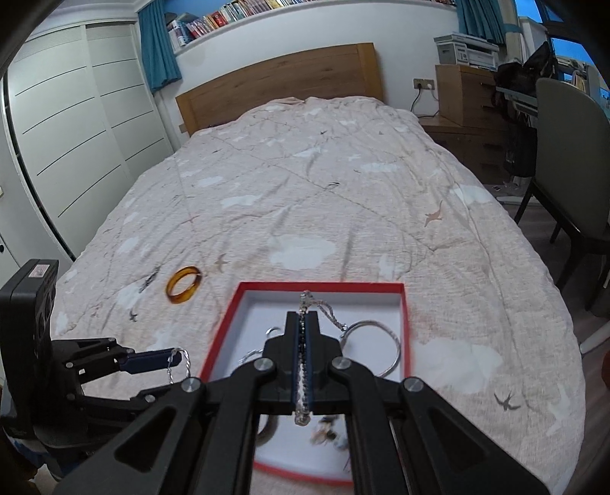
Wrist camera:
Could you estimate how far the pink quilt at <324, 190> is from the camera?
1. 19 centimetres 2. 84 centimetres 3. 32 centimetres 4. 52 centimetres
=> 4. 52 centimetres
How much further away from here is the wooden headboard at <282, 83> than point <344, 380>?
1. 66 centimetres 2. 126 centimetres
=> 2. 126 centimetres
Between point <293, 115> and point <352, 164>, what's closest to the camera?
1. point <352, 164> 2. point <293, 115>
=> 1. point <352, 164>
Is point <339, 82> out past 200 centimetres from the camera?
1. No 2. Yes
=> 1. No
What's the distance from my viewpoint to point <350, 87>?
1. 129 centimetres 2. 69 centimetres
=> 1. 129 centimetres
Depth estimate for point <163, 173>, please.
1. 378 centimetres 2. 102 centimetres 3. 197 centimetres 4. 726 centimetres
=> 2. 102 centimetres
